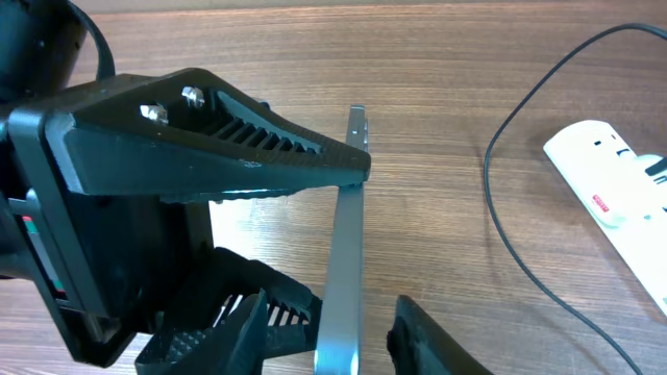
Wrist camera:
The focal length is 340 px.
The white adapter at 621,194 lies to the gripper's right.
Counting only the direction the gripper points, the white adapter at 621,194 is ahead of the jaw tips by 19.4 cm.
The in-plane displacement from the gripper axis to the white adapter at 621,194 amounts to 25.4 cm right and 5.7 cm down.
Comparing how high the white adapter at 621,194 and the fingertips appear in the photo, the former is higher.
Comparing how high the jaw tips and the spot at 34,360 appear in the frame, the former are higher.
